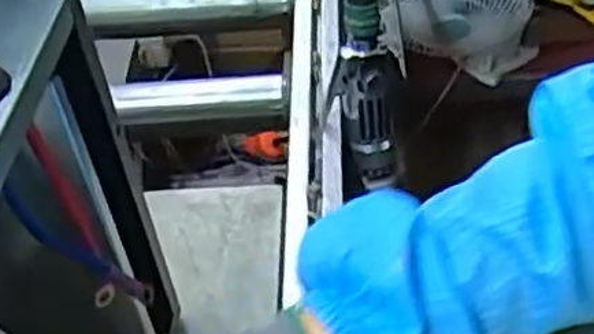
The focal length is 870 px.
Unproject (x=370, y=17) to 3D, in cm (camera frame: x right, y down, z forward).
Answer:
(5.3, -10.8, 62.2)

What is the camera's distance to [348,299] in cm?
38.2

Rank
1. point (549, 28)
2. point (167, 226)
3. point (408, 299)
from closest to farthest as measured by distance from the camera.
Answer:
point (408, 299)
point (167, 226)
point (549, 28)

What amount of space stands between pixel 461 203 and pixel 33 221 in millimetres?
191

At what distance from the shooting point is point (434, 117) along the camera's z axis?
127.5cm

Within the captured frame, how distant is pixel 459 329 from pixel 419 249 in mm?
39

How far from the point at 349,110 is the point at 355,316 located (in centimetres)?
31.2

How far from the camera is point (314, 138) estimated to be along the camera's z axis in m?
0.671

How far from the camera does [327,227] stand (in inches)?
16.17

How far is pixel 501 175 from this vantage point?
1.365 feet

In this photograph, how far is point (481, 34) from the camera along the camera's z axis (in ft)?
3.659

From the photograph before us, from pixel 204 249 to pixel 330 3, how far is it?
0.923 feet

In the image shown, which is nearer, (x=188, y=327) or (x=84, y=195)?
(x=84, y=195)

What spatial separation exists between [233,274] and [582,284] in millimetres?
256

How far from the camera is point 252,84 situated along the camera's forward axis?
0.735m

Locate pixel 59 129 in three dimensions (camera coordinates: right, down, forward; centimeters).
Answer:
(-10.0, -1.6, 37.8)

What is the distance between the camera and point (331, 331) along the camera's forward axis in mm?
388

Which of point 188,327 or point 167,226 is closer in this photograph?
point 188,327

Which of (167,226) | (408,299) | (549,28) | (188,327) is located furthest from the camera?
(549,28)

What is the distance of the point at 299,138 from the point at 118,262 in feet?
0.895

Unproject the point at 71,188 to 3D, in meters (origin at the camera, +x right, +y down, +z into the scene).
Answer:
(-0.099, 0.009, 0.394)

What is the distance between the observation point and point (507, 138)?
130.6 cm
